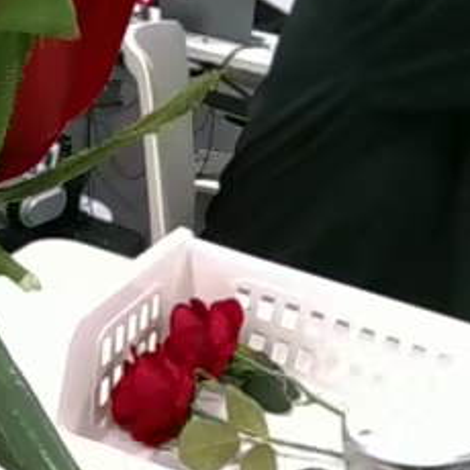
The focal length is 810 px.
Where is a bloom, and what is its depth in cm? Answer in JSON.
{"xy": [152, 399], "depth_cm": 63.4}
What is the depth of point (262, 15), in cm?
348.3
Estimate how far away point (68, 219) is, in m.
2.492
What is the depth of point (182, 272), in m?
0.777
